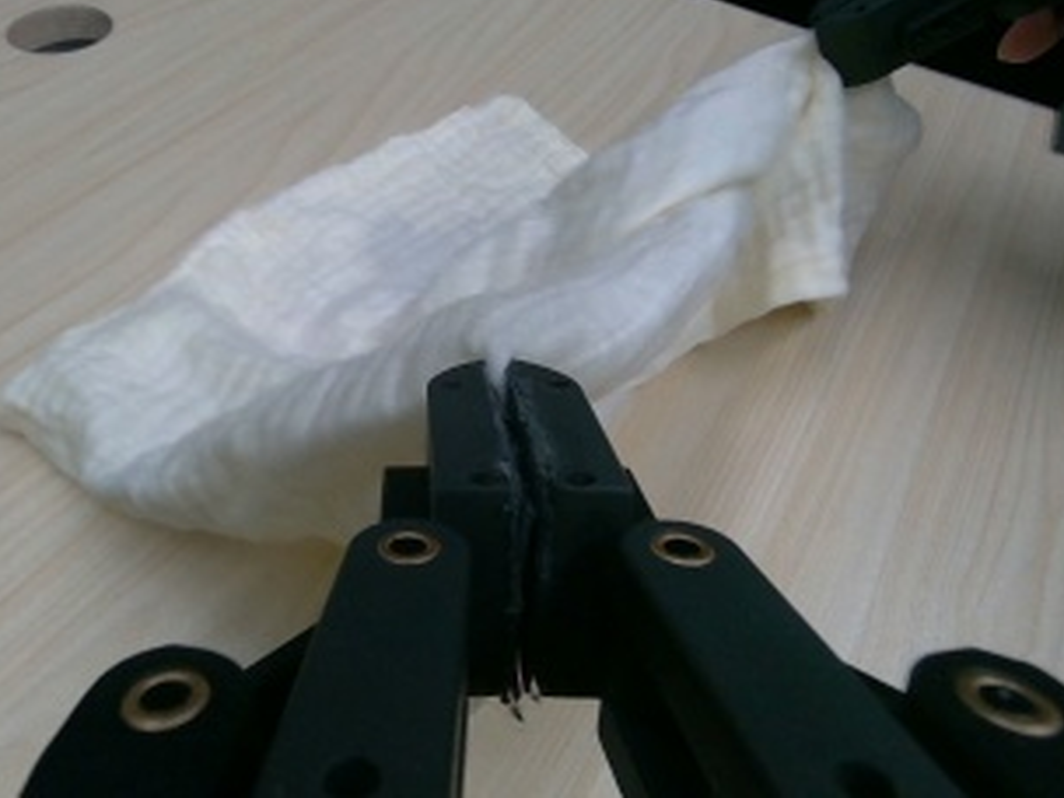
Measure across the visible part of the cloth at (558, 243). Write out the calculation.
True size ≈ 26.2 cm
Opposite edges: (79, 480), (889, 81)
Size in the image = √((889 - 79)² + (480 - 81)²) = 903 px
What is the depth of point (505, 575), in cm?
8.0
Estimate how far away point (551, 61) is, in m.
0.375
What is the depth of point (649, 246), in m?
0.178
